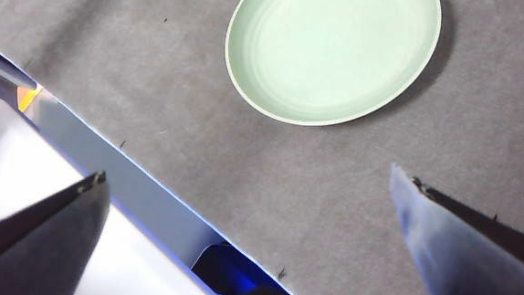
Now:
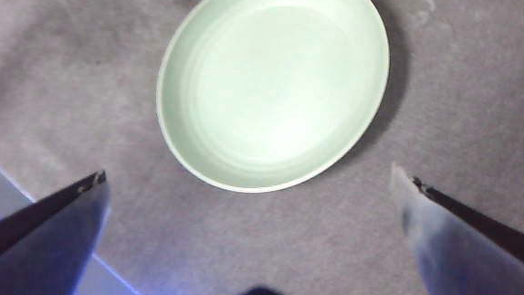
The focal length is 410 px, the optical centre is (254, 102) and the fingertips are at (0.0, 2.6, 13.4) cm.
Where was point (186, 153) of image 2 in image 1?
[249, 94]
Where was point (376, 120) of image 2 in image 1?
[423, 75]
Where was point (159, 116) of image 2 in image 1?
[227, 61]
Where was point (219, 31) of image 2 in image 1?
out of view
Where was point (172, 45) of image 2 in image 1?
[239, 4]
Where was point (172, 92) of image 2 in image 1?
[238, 44]
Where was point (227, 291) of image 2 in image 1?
[278, 211]
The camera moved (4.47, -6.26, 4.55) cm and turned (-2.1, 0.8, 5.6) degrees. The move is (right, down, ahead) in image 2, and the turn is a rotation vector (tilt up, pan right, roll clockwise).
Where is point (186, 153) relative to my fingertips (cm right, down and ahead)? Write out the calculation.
In image 1: (249, 94)
Lens distortion: small
With the camera's turn undone = (249, 94) rotated by (2.1, -0.8, -5.6) degrees = (242, 80)
Shift in y = 80 - 153 = -73 px
Pixels from centre = 80 - 102 = -22 px
Depth = (focal length * move down - pixels from centre * move ahead) / shift = (410 * (-6.26) - (-22) * 4.55) / (-73) = (-2566.6 - (-100.1)) / (-73) = -2466.5 / (-73) = 33.8 cm
Right of the camera = (x - centre x) * depth / focal length = (186 - 254) * 33.8 / 410 = -5.6 cm
Down from the camera = (y - centre y) * depth / focal length = (153 - 102) * 33.8 / 410 = 4.2 cm
Offset = (right, down, depth) - fingertips = (-5.6, 4.2, 33.8) - (0.0, 2.6, 13.4) = (-5.6, 1.6, 20.4) cm
Between the fingers? no
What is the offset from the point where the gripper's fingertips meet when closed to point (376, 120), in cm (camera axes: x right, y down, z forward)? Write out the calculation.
In image 1: (423, 75)
Lens distortion: small
With the camera's turn undone = (423, 75) rotated by (2.1, -0.8, -5.6) degrees = (413, 44)
Shift in y = 44 - 120 = -76 px
Pixels from centre = 44 - 102 = -58 px
Depth = (focal length * move down - pixels from centre * move ahead) / shift = (410 * (-6.26) - (-58) * 4.55) / (-76) = (-2566.6 - (-263.9)) / (-76) = -2302.7 / (-76) = 30.3 cm
Right of the camera = (x - centre x) * depth / focal length = (376 - 254) * 30.3 / 410 = 9.0 cm
Down from the camera = (y - centre y) * depth / focal length = (120 - 102) * 30.3 / 410 = 1.3 cm
Offset = (right, down, depth) - fingertips = (9.0, 1.3, 30.3) - (0.0, 2.6, 13.4) = (9.0, -1.3, 16.9) cm
Between the fingers? no
